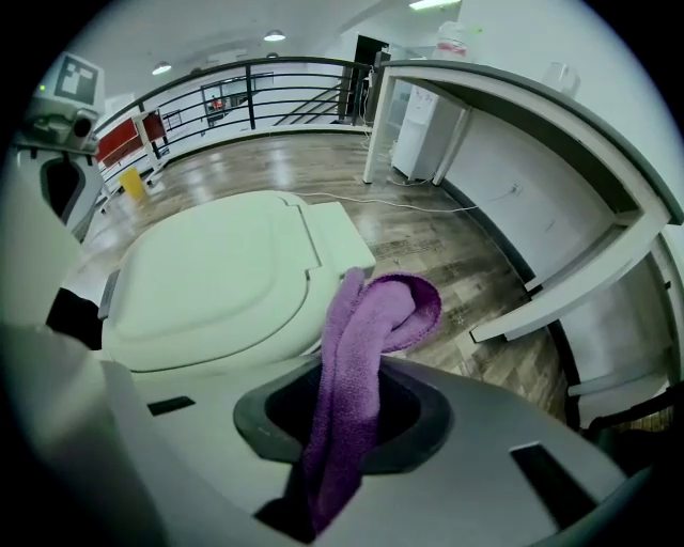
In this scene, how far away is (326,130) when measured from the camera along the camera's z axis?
178.7 cm

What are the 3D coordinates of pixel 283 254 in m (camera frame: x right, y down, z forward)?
(-0.052, -0.018, 0.130)

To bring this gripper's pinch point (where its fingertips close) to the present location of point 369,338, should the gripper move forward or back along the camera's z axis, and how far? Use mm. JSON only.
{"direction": "back", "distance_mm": 22}

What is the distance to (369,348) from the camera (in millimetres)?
82

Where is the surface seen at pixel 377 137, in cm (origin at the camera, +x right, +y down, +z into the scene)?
(19.1, -81.3, 76.6)

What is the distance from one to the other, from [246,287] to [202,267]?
5.1 centimetres

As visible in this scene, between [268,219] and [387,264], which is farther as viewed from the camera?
[387,264]

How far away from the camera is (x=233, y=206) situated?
0.158 m

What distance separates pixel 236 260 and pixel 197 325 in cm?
6.0

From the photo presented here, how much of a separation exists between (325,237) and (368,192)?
0.962 metres

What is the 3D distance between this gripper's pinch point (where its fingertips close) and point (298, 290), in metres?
0.051

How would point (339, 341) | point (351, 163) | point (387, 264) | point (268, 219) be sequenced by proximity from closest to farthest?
point (339, 341)
point (268, 219)
point (387, 264)
point (351, 163)

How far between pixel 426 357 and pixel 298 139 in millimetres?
2307

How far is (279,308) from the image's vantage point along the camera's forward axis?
106mm

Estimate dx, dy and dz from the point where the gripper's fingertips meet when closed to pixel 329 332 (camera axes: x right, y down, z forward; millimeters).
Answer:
(-3, -16, -6)

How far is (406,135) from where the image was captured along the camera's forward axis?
0.996m

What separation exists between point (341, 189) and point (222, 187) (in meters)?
0.821

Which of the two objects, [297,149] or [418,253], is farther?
[297,149]

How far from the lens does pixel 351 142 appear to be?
1.614 meters

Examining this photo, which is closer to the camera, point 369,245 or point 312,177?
point 369,245

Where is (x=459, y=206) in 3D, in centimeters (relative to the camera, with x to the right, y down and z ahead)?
(91.4, -55.5, 108.2)

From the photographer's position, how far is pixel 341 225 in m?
0.167

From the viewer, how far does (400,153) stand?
1.144 meters

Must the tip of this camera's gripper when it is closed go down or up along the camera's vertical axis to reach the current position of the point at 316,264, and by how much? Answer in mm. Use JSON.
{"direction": "up", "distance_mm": 62}

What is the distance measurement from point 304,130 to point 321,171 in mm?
1379

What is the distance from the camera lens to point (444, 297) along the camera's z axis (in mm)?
611

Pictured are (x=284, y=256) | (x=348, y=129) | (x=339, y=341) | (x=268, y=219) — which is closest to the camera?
(x=339, y=341)
